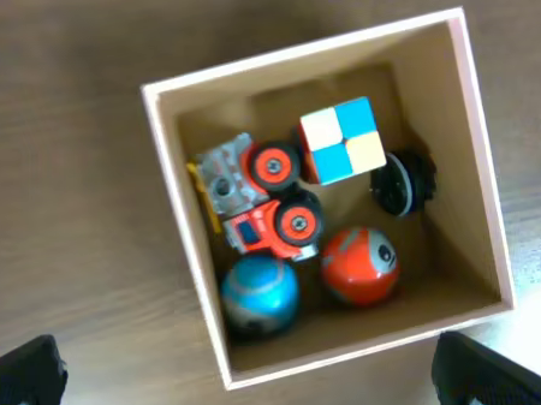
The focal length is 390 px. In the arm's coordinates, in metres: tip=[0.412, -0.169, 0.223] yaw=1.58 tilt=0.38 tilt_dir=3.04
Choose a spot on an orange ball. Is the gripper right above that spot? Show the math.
Orange ball: at (360, 262)
Going straight down, the gripper lands at: (239, 242)
Gap right in the image ≈ 0.087 m
Gap up in the image ≈ -0.012 m
Image right, in the arm's axes = (cos(yaw), sin(yaw)) = (cos(1.58), sin(1.58)) = (-0.009, 1.000)
Image up, in the arm's axes = (-sin(yaw), cos(yaw)) = (-1.000, -0.009)
Move = gap right × image right + gap up × image up = 0.087 × (-0.009, 1.000) + (-0.012) × (-1.000, -0.009) = (0.011, 0.087) m
Goal = tip + move = (0.412, -0.169) + (0.011, 0.087) = (0.423, -0.082) m
Length of the move = √(0.011² + 0.087²) = 0.088 m
Lined up (within 0.02 m)? 0.088 ≥ 0.02, so no
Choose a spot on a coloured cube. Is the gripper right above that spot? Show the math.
Coloured cube: at (364, 146)
Going straight down, the gripper lands at: (239, 242)
Gap right in the image ≈ 0.089 m
Gap up in the image ≈ 0.071 m
Image right, in the arm's axes = (cos(yaw), sin(yaw)) = (cos(1.58), sin(1.58)) = (-0.009, 1.000)
Image up, in the arm's axes = (-sin(yaw), cos(yaw)) = (-1.000, -0.009)
Move = gap right × image right + gap up × image up = 0.089 × (-0.009, 1.000) + 0.071 × (-1.000, -0.009) = (-0.072, 0.088) m
Goal = tip + move = (0.412, -0.169) + (-0.072, 0.088) = (0.340, -0.081) m
Length of the move = √((-0.072)² + 0.088²) = 0.114 m
Lined up (within 0.02 m)? 0.114 ≥ 0.02, so no
